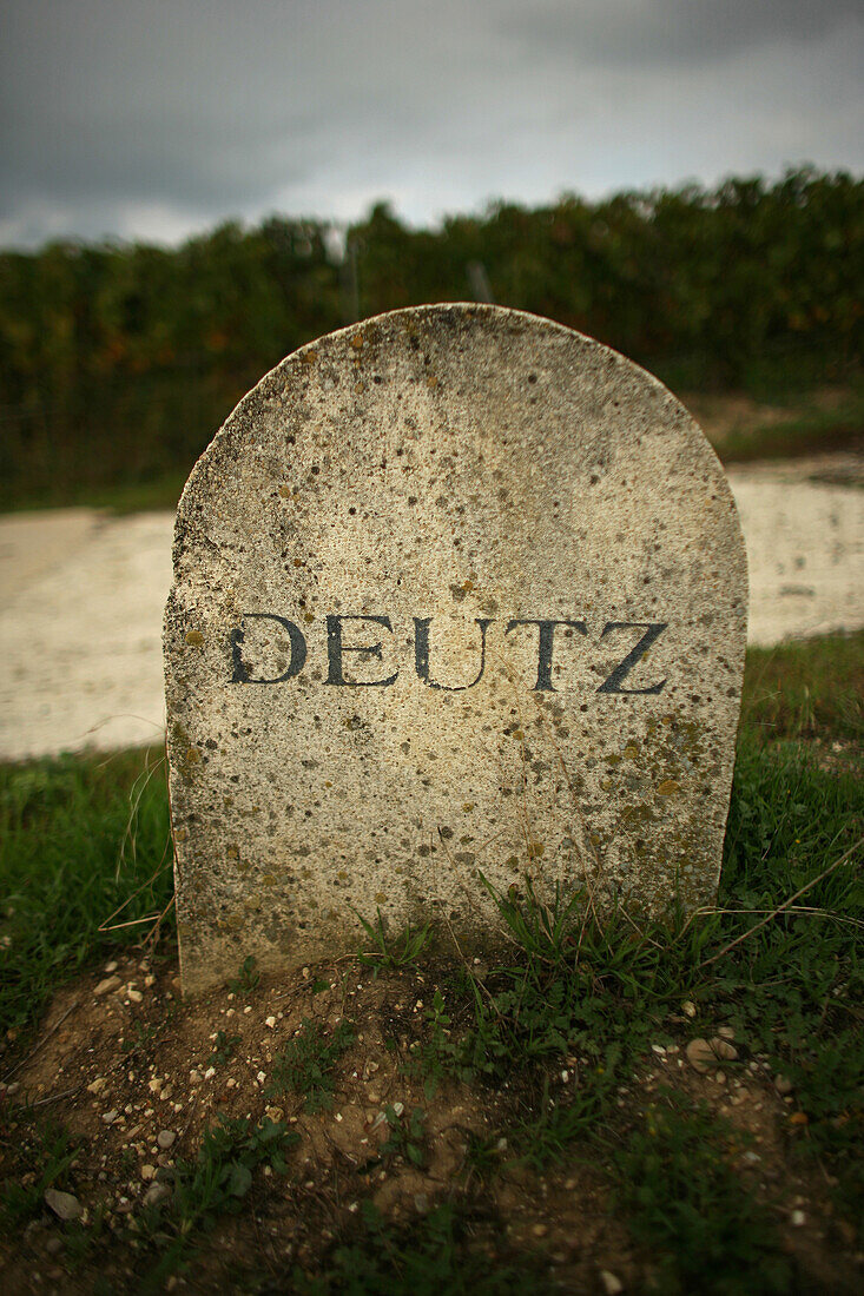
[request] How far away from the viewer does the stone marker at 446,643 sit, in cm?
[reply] 66.6 cm.
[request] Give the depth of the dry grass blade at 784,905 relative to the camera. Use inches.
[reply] 26.4 in.
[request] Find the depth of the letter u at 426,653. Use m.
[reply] 0.669 m.
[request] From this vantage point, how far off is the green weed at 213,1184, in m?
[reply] 0.579 m.
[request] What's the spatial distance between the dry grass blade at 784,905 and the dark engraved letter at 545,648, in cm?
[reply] 26.8 cm.
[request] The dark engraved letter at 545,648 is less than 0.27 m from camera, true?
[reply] No.
